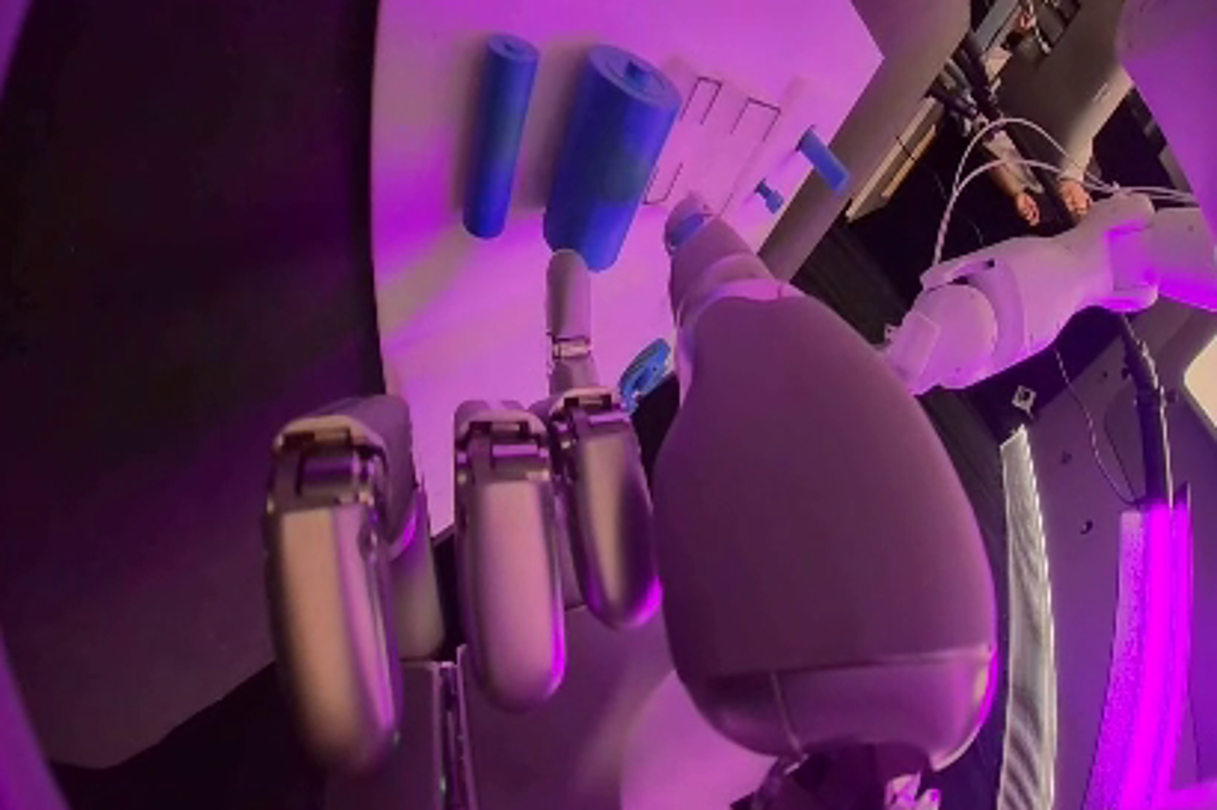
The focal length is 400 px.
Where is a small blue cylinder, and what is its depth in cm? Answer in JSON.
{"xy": [509, 66], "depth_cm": 8.3}
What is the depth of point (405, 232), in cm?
10.7
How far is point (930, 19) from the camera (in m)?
0.305
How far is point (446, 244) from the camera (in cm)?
12.3
